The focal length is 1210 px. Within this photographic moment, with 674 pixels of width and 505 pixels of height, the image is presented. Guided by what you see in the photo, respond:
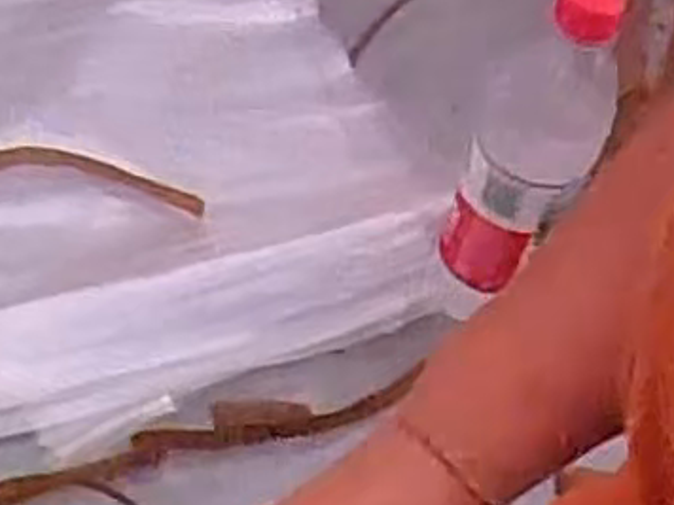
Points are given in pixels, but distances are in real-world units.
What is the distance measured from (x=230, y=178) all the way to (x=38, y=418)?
0.222 metres

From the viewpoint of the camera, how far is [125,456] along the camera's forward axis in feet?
2.019

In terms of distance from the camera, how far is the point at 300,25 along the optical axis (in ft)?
2.917

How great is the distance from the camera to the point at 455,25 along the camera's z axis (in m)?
0.981

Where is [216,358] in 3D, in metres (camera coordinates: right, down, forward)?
(-0.066, 0.058, 0.663)

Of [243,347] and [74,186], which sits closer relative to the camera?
[243,347]

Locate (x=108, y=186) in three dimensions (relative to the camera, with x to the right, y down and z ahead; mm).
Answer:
(-143, -41, 750)

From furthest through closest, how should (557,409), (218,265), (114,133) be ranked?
(114,133), (218,265), (557,409)

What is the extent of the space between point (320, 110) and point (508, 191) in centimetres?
20.9

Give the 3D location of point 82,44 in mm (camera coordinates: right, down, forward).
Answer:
(-175, -143, 819)

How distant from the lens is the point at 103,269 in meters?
0.701

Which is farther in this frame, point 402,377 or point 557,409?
point 402,377

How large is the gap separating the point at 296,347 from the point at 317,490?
10.47 inches

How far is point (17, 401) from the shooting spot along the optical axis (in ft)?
2.058

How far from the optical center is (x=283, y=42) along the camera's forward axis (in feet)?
2.853

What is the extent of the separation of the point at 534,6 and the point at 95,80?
46.8 cm

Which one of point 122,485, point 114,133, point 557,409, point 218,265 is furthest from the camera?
point 114,133

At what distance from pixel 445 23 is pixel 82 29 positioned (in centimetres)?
30.3

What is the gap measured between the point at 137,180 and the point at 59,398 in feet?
0.577

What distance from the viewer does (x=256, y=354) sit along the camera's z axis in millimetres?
674

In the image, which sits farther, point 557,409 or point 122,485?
point 122,485

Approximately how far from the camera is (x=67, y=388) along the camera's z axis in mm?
636

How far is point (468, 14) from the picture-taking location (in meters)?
1.018
